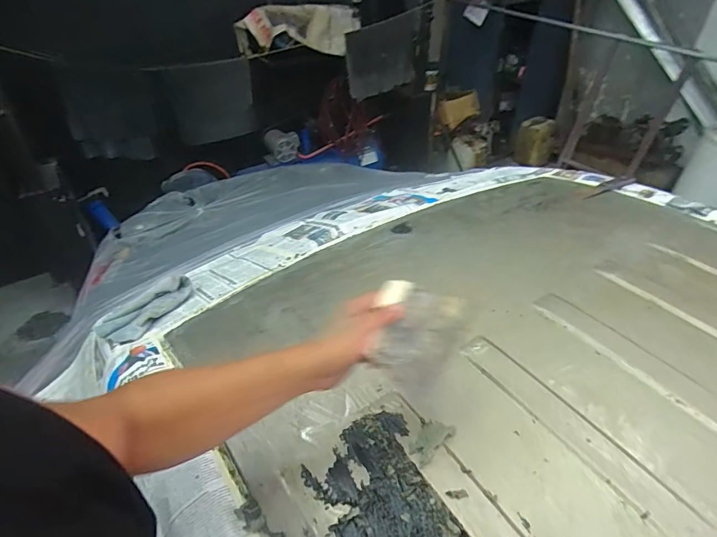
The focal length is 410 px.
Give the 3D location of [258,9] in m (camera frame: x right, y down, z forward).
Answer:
(-0.593, -1.535, 2.445)

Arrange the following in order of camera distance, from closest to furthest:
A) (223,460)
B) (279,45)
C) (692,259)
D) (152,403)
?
(152,403) < (223,460) < (692,259) < (279,45)

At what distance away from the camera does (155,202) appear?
6.989 feet

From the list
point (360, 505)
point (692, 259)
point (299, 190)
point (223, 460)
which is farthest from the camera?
point (299, 190)

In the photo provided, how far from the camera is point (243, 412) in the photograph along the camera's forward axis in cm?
41.8

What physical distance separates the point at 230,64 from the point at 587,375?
7.683 ft

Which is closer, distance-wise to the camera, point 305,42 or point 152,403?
point 152,403

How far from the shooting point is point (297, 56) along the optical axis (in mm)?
2602

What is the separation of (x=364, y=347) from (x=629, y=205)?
76.4 centimetres

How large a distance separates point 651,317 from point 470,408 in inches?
12.73

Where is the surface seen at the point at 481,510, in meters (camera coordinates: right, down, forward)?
(0.124, 0.245, 0.416)

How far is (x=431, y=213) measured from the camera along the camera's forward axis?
976mm

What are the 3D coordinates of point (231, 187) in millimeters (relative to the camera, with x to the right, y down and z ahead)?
(-652, -418, 2124)

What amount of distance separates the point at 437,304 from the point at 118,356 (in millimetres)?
584

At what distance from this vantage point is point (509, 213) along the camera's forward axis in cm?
90.7

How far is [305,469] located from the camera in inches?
18.78

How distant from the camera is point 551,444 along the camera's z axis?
1.516 ft

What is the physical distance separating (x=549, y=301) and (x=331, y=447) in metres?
0.40

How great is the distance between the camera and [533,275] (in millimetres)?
697

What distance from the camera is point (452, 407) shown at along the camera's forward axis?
501mm

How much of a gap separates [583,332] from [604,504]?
238 mm

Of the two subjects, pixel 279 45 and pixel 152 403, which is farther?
pixel 279 45

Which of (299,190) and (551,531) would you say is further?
(299,190)
